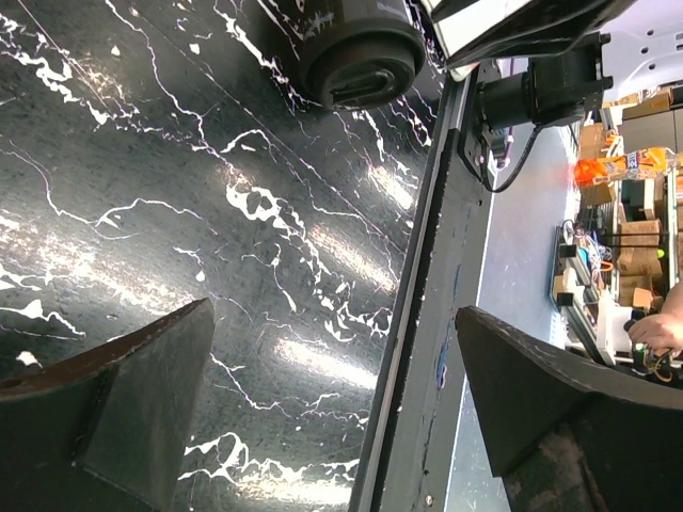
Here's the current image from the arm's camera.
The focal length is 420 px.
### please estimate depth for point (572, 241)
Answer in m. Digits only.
0.891

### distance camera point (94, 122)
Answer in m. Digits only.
0.204

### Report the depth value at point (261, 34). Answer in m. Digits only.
0.288

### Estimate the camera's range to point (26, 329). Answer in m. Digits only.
0.180

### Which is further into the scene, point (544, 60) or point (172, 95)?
point (544, 60)

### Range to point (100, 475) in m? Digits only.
0.079

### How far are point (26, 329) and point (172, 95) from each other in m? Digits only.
0.142

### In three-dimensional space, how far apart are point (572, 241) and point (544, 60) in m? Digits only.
0.527

